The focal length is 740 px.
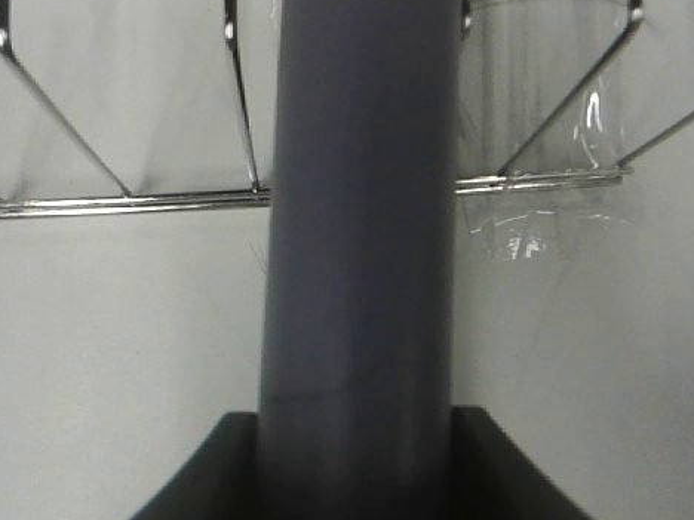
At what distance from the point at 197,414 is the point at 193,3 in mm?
125

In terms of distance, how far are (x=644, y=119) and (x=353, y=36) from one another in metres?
0.160

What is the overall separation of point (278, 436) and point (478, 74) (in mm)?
164

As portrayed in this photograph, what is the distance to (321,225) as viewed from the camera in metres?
0.103

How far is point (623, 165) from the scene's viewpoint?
23.4 centimetres

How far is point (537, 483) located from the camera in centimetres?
9.3

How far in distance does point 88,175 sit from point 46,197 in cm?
1.4

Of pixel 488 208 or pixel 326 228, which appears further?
pixel 488 208

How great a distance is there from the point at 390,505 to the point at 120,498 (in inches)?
5.54

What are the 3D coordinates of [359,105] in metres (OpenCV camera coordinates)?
(0.002, -0.022, 0.105)

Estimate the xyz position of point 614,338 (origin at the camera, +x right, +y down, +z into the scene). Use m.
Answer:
(0.082, 0.024, 0.228)

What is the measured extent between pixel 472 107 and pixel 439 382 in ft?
0.480

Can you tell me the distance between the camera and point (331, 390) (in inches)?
3.92

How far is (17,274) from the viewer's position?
21.9cm

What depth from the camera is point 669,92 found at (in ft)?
0.780

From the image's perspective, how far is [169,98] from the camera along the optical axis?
22.7cm

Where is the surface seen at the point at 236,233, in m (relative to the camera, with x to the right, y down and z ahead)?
(-0.033, -0.008, 0.224)

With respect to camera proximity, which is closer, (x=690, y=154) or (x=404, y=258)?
(x=404, y=258)

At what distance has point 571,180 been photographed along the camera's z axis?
0.232 metres

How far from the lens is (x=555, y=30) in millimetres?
237

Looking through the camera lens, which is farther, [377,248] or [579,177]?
[579,177]
